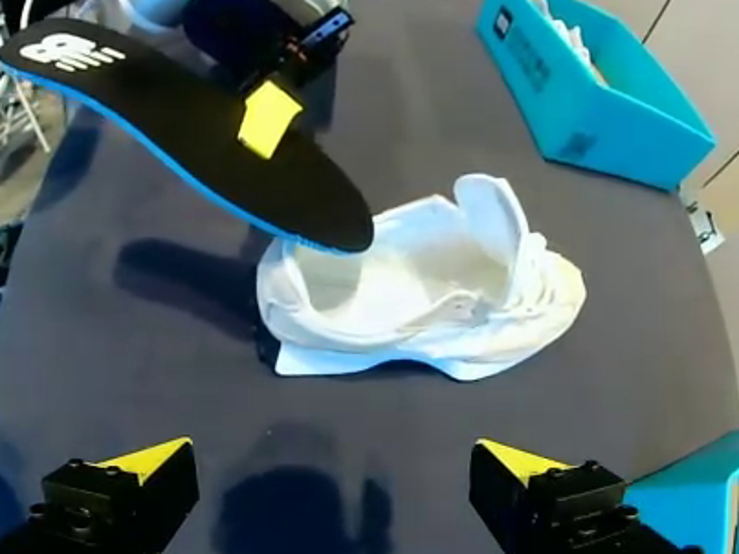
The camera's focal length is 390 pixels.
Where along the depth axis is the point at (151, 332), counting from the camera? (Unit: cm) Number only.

29.1

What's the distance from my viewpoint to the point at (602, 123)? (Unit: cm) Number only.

39.7

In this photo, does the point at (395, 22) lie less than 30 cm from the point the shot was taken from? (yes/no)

no

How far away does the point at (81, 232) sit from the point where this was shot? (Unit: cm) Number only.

32.0

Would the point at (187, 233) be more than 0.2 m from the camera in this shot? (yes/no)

yes

